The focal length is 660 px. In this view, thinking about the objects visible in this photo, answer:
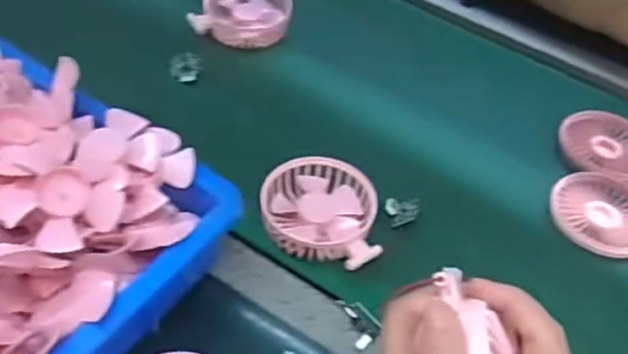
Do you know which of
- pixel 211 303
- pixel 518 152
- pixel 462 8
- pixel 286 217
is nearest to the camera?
pixel 211 303

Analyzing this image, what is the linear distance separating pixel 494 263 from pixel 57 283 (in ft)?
1.13

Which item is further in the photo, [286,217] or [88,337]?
[286,217]

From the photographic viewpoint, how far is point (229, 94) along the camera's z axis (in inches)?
25.80

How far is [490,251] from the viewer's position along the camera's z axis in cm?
56.2

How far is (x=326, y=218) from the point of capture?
1.715 ft

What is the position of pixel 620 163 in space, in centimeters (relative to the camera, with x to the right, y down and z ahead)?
(28.8, -1.3, 62.1)

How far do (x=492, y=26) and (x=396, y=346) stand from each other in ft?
1.73

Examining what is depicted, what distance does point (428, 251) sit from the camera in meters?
0.55

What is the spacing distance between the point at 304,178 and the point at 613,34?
0.41 meters

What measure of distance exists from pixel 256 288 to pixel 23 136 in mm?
190

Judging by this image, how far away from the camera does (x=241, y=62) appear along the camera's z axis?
2.233 feet

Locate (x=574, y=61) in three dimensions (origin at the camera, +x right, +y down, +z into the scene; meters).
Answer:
(0.289, -0.128, 0.732)

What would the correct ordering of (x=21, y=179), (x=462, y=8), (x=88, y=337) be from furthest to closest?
1. (x=462, y=8)
2. (x=21, y=179)
3. (x=88, y=337)

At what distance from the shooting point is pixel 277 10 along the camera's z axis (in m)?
0.71

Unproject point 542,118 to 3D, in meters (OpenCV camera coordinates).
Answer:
(0.243, -0.062, 0.703)

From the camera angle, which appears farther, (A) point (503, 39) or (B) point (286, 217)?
(A) point (503, 39)

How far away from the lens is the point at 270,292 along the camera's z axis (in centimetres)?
48.6

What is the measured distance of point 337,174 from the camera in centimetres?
56.0

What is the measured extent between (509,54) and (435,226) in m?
0.28

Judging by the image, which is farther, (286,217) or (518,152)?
(518,152)

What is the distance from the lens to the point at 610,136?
646mm

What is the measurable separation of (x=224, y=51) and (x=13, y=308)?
355mm
